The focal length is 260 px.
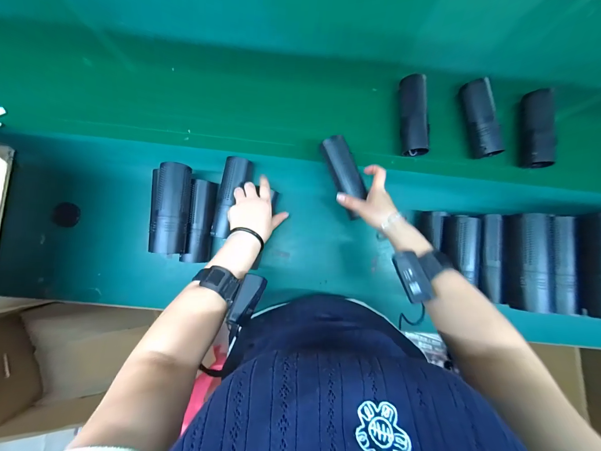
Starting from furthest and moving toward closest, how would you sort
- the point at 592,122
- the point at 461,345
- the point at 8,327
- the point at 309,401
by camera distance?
the point at 8,327 → the point at 592,122 → the point at 461,345 → the point at 309,401

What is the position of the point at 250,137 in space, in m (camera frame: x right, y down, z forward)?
(-0.132, -0.232, 0.677)

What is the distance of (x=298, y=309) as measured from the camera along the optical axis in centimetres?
41.9

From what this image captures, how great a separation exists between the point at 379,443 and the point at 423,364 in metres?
0.078

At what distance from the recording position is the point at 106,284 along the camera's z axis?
1.731 ft

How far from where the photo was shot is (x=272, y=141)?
0.689m

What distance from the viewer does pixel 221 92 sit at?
0.637m

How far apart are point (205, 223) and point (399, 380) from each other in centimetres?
43.0

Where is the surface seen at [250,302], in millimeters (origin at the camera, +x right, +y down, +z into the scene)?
(-68, 105, 351)

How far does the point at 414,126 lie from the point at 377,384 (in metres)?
0.521

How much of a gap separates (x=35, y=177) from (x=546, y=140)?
1.089 metres

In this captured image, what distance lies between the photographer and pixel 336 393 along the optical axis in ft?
0.600

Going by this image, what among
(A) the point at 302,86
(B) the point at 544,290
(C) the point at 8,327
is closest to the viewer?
(B) the point at 544,290

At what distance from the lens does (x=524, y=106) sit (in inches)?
23.27

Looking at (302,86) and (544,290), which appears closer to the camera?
(544,290)

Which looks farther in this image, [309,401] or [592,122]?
[592,122]

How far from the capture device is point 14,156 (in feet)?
1.730

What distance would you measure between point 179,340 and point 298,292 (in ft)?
0.902

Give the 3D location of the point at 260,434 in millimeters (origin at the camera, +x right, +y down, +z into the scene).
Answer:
(-24, 127, 155)

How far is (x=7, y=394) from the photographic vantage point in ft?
3.138

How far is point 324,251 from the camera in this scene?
1.829 feet

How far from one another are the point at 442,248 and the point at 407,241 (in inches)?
6.03

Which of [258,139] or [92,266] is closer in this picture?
[92,266]
